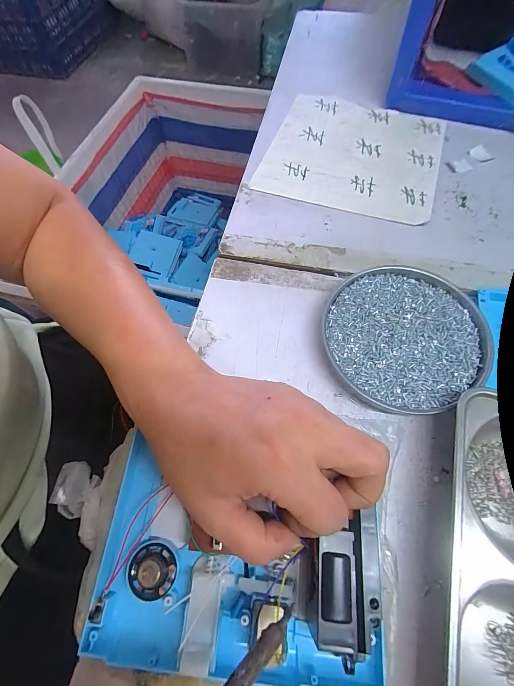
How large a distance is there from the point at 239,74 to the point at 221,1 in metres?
0.279

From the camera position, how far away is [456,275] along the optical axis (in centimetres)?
31.0

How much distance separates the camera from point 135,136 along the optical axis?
980mm

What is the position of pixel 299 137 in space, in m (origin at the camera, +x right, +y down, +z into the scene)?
(0.058, -0.276, 0.418)

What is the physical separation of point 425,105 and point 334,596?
1.815ft

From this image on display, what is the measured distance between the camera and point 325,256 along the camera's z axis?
325mm

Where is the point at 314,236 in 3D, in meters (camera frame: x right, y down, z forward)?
(0.062, -0.116, 0.338)

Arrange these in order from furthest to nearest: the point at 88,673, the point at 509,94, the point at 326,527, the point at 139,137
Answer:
the point at 139,137 → the point at 509,94 → the point at 88,673 → the point at 326,527

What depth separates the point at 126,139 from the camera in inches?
38.11

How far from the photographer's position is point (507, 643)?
193mm

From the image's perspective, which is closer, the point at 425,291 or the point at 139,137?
the point at 425,291

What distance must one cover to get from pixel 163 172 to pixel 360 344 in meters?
1.223

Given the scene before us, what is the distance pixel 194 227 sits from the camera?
1062 mm

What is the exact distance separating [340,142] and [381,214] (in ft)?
0.460

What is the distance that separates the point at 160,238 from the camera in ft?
3.147

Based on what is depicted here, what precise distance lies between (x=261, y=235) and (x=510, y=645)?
37.1 cm

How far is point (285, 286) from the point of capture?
32.0 cm

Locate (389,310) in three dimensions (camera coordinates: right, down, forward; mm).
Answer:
(123, -30, 288)

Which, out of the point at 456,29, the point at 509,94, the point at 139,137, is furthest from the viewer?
the point at 139,137

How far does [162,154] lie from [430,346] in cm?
124.8

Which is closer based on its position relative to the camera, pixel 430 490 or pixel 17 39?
pixel 430 490

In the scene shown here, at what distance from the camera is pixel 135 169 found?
105.1cm

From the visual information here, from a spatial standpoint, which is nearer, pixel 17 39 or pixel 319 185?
pixel 319 185
